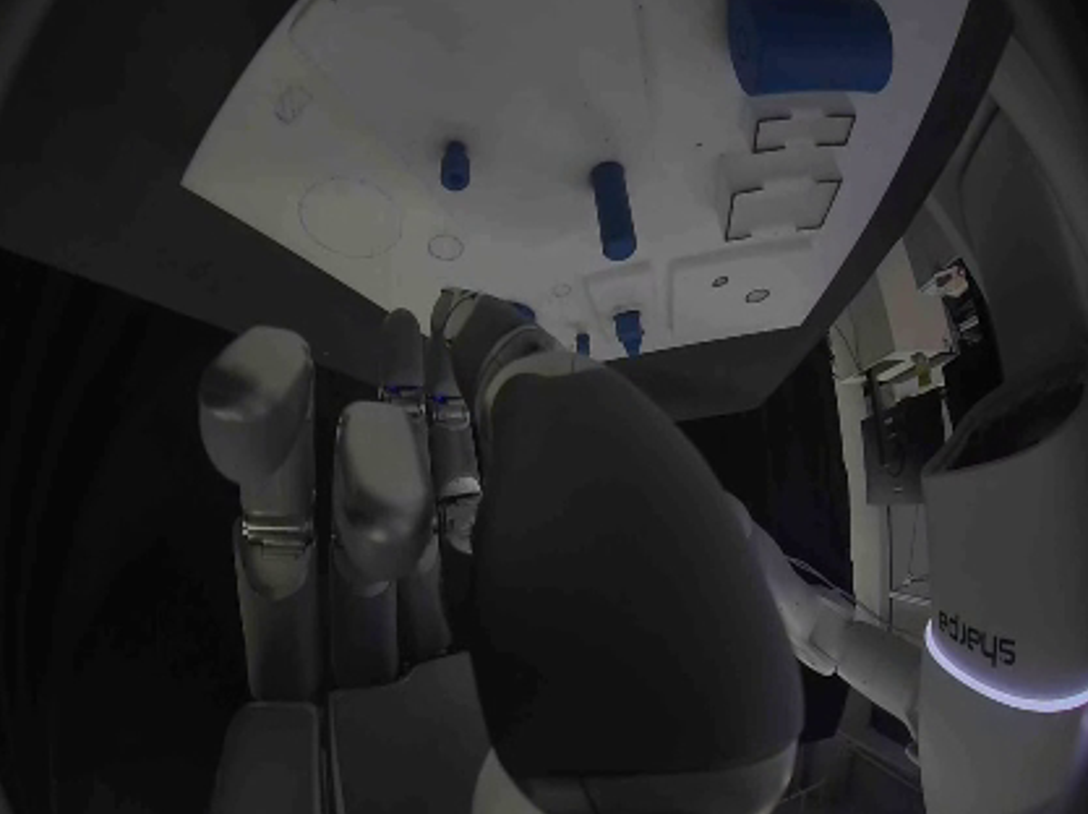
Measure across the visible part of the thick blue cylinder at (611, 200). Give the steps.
True size: about 4.0 cm
Opposite edges: (605, 162), (621, 260)
Size in the image = sqrt((621 - 605)^2 + (260 - 162)^2) = 99 px
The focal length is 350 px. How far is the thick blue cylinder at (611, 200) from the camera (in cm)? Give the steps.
Depth = focal length * true size / size in the image = 350 * 4.0 / 99 = 14.1 cm
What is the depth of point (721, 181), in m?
0.151
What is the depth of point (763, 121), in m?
0.107
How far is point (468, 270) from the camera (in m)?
0.239
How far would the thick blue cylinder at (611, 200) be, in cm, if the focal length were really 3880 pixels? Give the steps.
Depth = focal length * true size / size in the image = 3880 * 4.0 / 99 = 156.8 cm
